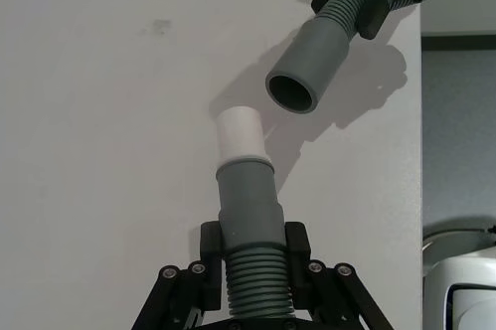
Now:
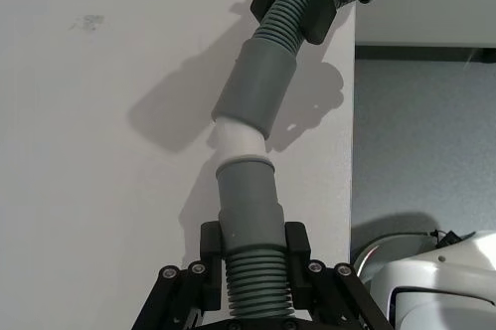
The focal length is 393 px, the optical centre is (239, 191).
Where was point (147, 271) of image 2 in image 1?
hidden
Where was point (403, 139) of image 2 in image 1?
[456, 132]
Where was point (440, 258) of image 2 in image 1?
out of view
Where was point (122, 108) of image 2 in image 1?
[192, 109]
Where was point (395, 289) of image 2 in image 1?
[452, 286]
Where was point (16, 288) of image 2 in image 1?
[105, 274]
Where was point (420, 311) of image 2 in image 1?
[479, 309]
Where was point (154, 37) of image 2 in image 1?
[218, 39]
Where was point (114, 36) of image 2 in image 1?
[181, 40]
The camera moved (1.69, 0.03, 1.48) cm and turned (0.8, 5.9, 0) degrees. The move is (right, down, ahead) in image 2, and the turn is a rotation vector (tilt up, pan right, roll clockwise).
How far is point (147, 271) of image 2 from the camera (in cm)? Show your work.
In image 1: hidden, so can't triangulate
Depth ~ 22.0 cm
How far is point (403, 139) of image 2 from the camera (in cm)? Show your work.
In image 1: (456, 132)
Lens distortion: small
With the camera's turn undone = (456, 132) rotated by (-0.8, -5.9, 0) degrees = (406, 140)
Shift in x = 406 - 403 = 3 px, too small to triangulate
Depth ~ 110.1 cm
